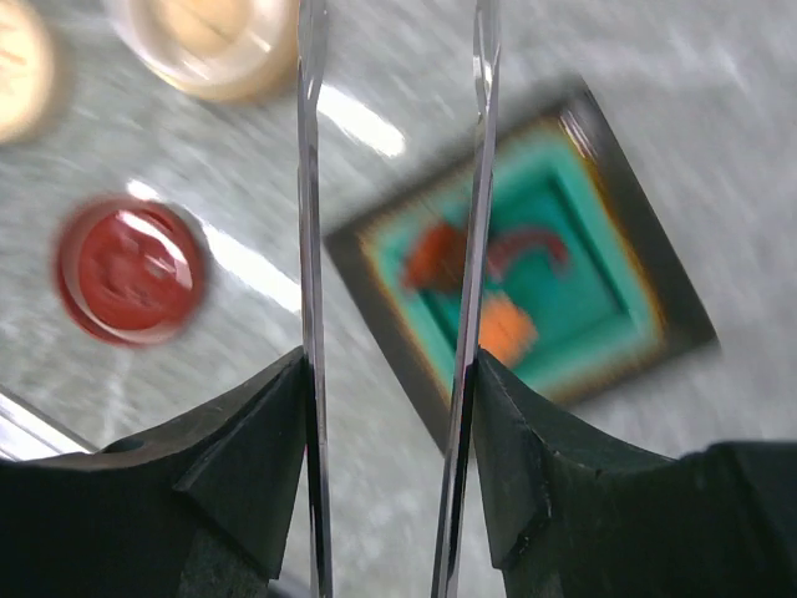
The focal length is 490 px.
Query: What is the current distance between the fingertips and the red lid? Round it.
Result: Approx. 32 cm
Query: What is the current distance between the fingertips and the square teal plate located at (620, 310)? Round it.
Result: Approx. 25 cm
